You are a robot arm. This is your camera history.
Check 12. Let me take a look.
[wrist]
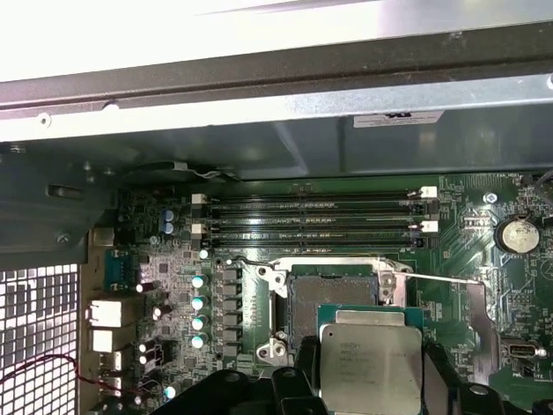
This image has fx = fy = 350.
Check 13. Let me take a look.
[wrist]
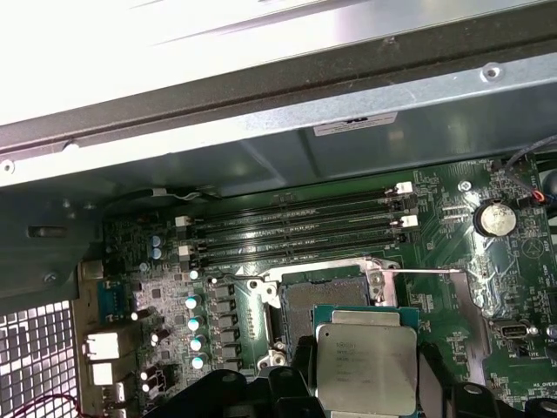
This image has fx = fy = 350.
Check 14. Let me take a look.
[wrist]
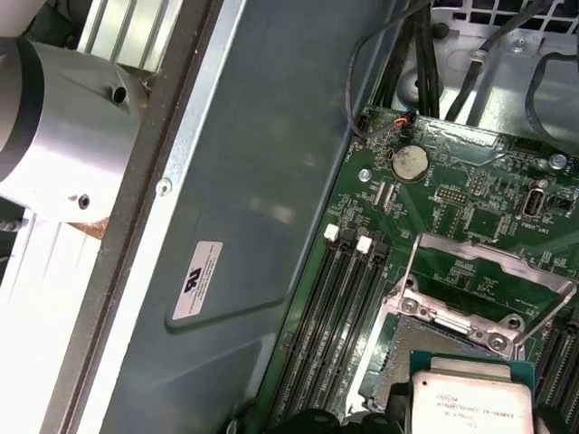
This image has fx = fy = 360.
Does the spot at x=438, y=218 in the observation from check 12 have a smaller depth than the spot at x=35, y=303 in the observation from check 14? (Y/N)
Y
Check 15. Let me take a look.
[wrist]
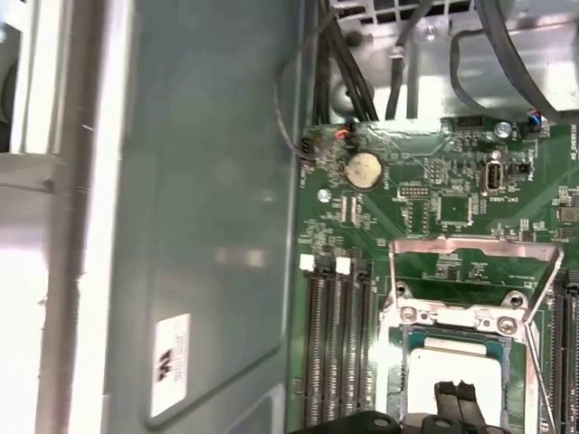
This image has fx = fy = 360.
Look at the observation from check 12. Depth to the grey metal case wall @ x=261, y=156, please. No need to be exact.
About 0.18 meters
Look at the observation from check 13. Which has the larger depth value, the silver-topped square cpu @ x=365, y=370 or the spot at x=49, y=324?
The spot at x=49, y=324
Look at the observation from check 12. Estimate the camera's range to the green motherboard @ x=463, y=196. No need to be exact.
About 0.22 meters
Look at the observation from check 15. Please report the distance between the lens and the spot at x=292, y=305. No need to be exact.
About 0.19 meters
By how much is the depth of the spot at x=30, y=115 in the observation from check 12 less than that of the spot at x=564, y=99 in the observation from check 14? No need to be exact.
0.09 meters
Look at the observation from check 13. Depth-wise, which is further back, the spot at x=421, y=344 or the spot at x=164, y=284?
The spot at x=164, y=284
